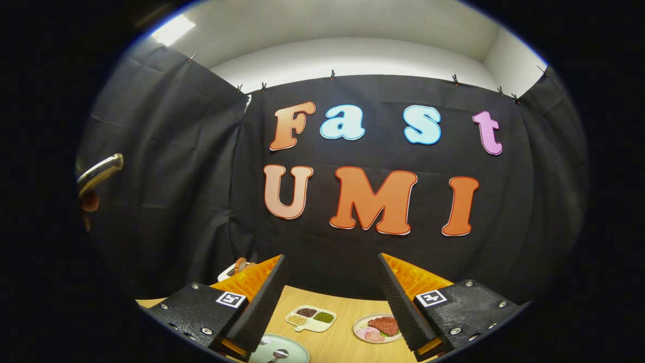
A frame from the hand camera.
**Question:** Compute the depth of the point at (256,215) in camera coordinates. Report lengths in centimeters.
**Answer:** 96.1

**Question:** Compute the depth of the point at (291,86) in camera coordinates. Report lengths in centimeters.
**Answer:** 94.8

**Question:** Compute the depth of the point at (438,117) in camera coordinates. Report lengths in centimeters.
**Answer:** 63.7

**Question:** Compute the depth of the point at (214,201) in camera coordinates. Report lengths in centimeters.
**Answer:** 88.8

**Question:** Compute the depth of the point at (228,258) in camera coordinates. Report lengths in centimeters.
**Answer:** 88.4

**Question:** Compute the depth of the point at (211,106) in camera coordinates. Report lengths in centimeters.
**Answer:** 83.1

